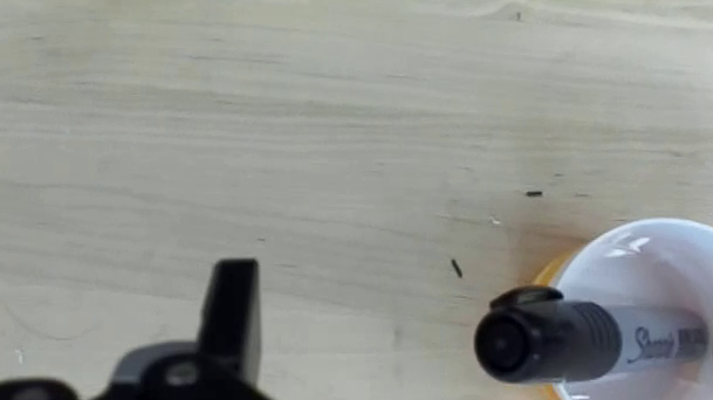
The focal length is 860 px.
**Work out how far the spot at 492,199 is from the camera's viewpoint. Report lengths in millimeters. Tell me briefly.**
The spot at 492,199 is at a depth of 349 millimeters.

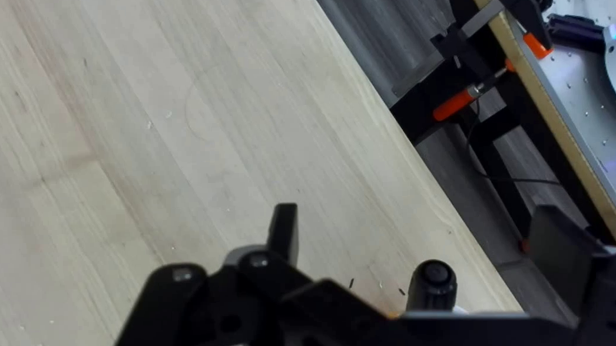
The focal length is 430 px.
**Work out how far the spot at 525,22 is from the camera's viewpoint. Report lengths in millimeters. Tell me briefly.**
The spot at 525,22 is at a depth of 497 millimeters.

